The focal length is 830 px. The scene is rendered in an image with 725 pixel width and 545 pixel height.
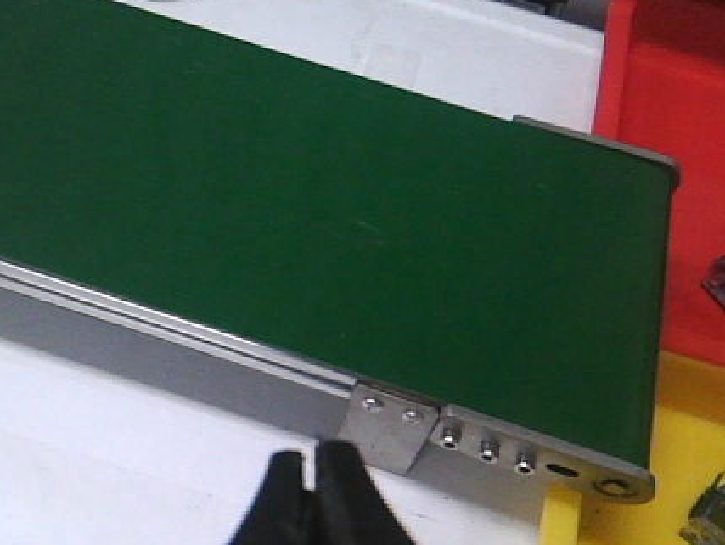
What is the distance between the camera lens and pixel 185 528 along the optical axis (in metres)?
0.339

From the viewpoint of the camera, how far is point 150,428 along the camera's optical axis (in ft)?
1.177

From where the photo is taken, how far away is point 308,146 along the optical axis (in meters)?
0.365

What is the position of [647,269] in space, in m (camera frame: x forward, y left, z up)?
(0.357, -0.117, 0.001)

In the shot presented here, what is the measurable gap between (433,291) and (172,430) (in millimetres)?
129

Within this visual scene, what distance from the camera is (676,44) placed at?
531mm

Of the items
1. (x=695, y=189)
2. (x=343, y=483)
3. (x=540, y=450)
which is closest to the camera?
(x=343, y=483)

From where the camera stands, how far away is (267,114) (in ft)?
1.216

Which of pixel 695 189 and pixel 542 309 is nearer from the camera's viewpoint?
pixel 542 309

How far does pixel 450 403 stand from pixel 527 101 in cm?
24.4

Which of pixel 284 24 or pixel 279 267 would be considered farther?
pixel 284 24

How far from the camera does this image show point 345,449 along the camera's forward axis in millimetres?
110

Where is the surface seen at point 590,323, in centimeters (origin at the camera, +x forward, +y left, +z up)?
(33.9, -9.0, -2.0)

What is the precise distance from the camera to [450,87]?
491 millimetres

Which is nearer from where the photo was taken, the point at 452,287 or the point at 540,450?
the point at 540,450

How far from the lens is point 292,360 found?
0.313 metres

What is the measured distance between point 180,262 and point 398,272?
8.7 cm

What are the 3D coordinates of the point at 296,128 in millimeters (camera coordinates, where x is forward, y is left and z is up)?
(369, 29, 64)

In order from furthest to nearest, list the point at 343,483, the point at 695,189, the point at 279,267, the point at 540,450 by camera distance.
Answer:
1. the point at 695,189
2. the point at 279,267
3. the point at 540,450
4. the point at 343,483

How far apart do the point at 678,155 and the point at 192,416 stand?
12.30 inches

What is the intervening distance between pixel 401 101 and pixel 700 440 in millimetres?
206

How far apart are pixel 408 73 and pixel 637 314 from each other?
0.707ft

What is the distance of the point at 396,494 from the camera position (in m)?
0.361
